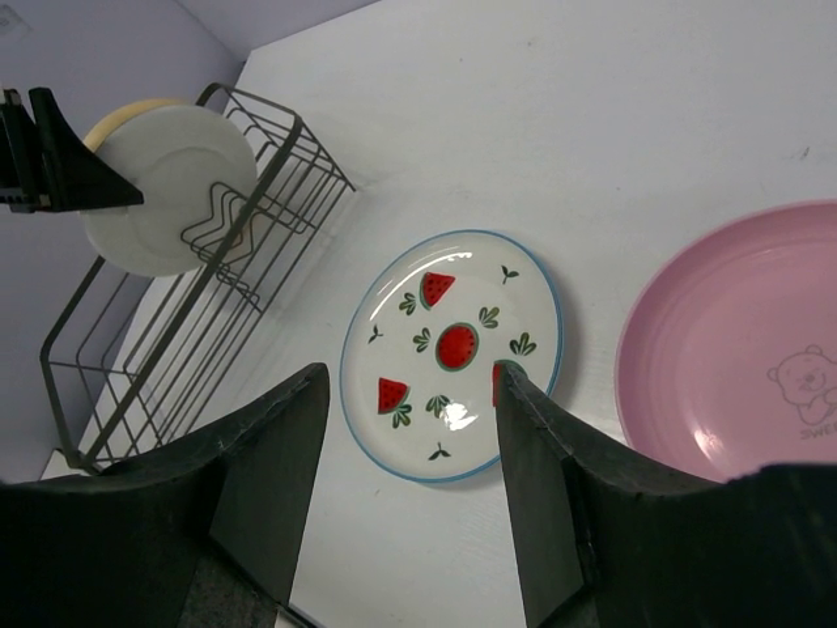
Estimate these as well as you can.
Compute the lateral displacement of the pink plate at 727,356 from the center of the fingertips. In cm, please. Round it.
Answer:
Should be 18 centimeters right.
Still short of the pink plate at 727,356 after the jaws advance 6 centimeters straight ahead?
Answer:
yes
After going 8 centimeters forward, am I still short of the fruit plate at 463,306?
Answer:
yes
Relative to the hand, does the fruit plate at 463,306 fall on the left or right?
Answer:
That's right.
